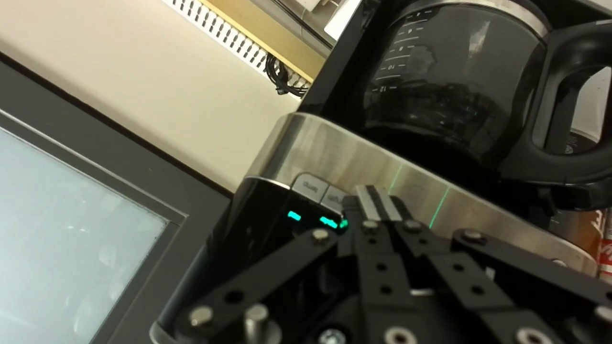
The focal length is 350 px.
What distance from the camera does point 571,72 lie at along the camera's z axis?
225mm

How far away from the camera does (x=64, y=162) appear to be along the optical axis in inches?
17.84

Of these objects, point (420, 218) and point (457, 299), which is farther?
point (420, 218)

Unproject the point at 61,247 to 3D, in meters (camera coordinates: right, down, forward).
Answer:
(-0.345, 0.104, 0.493)

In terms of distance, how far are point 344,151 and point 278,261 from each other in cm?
8.2

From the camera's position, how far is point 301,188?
16.3 cm

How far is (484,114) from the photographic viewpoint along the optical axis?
0.214 m

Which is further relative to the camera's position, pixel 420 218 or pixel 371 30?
pixel 371 30

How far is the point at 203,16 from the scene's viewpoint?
519 millimetres

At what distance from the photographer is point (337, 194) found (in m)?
0.165

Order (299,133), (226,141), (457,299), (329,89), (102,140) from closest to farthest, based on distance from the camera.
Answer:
(457,299) < (299,133) < (329,89) < (102,140) < (226,141)

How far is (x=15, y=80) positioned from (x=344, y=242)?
49.5 cm

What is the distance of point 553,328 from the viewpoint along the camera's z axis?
10.0 centimetres

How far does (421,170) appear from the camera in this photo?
0.174 metres

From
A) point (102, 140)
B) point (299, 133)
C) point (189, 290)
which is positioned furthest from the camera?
point (102, 140)

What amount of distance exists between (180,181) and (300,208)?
376 millimetres

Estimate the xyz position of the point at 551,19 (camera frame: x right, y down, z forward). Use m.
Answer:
(0.173, -0.108, 0.248)

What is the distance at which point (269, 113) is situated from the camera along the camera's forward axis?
1.861 ft

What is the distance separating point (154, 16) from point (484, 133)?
0.492 m

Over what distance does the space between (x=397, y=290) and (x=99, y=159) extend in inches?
18.68

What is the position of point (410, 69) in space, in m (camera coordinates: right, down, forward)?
(0.069, -0.069, 0.235)

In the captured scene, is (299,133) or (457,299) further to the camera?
(299,133)

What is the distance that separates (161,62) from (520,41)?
0.453 meters
